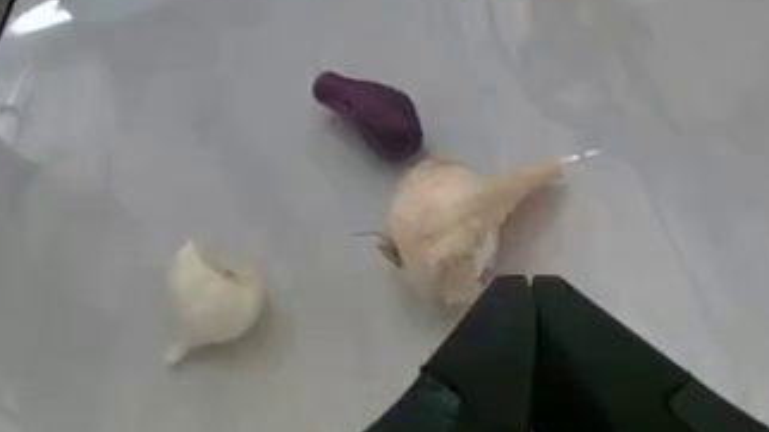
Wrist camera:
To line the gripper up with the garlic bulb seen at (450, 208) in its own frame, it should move 0.5 inches to the left and 1.5 inches down.
